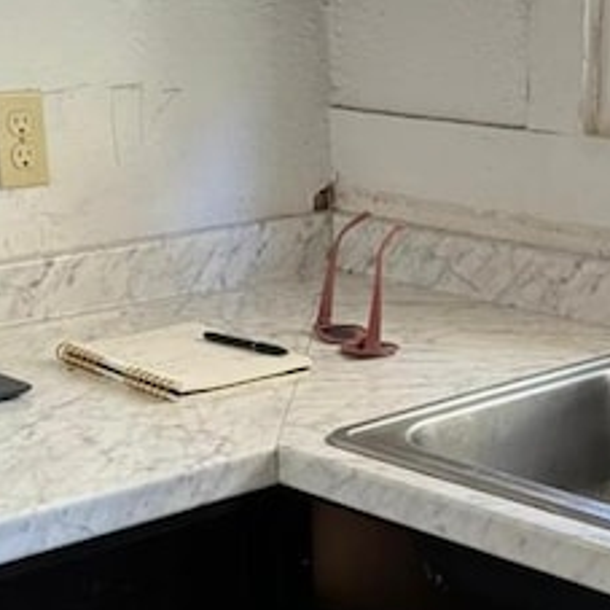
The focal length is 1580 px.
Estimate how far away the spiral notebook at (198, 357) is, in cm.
181.2
